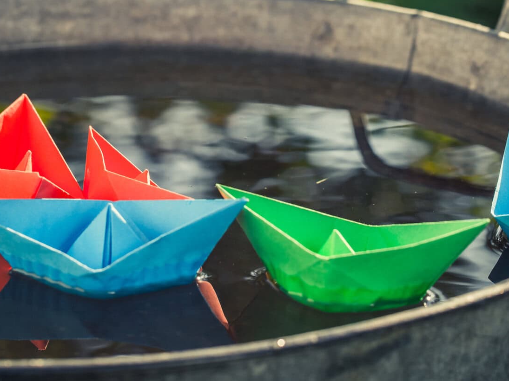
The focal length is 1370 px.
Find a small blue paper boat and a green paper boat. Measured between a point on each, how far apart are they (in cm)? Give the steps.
Small blue paper boat: pixel (104, 241), depth ≈ 82.0 cm
Green paper boat: pixel (349, 254), depth ≈ 81.4 cm
Gap across the image ≈ 14.6 cm
Depth gap = 82.0 - 81.4 = 0.6 cm
Total distance = √(gap across the image² + depth gap²) = √(14.6² + 0.6²) = 14.6 cm
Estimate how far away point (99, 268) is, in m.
0.820
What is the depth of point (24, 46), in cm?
122.5
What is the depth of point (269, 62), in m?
1.224
